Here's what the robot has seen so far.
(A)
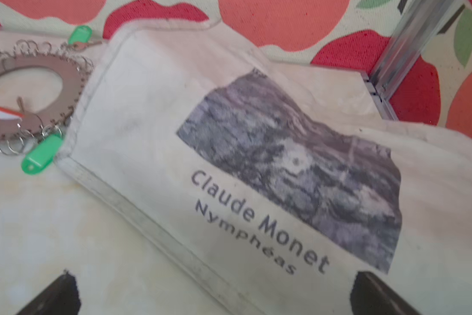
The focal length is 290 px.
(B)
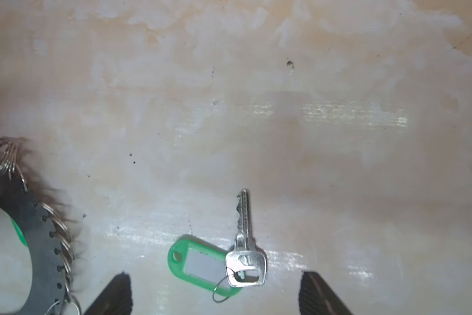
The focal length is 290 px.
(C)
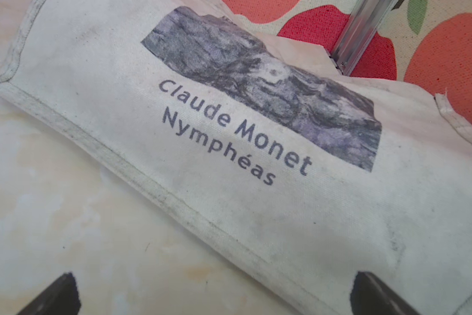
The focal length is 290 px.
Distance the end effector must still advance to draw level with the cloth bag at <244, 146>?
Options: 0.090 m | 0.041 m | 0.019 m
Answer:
0.090 m
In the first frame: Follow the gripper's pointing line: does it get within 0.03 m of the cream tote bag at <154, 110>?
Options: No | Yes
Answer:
No
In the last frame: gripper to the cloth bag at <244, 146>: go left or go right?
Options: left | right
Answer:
right
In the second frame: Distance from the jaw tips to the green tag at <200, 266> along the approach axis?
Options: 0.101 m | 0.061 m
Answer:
0.061 m
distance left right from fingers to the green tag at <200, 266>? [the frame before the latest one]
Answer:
left by 0.007 m
